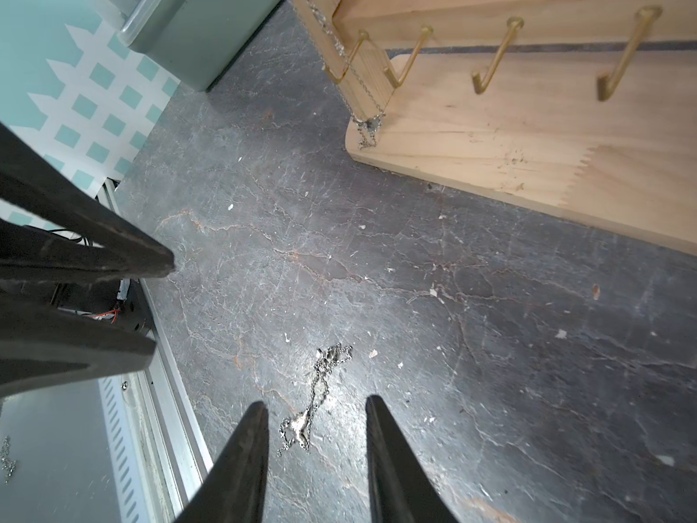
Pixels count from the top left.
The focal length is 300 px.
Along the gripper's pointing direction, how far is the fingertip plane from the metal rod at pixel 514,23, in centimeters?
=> 8.9cm
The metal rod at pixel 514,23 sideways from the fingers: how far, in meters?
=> Right: 0.082m
